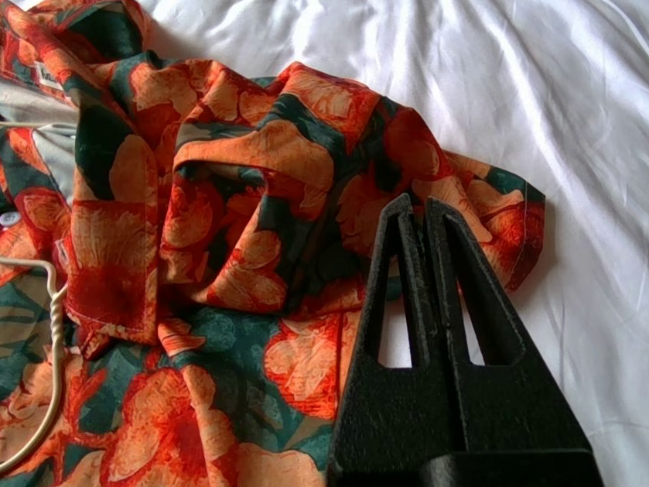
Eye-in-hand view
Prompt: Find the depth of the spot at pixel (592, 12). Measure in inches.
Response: roughly 17.0 in

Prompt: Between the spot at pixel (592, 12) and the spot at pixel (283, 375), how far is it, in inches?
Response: roughly 16.7 in

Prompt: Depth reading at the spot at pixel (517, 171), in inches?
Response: roughly 13.7 in

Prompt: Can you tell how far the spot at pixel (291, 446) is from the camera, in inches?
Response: roughly 10.0 in

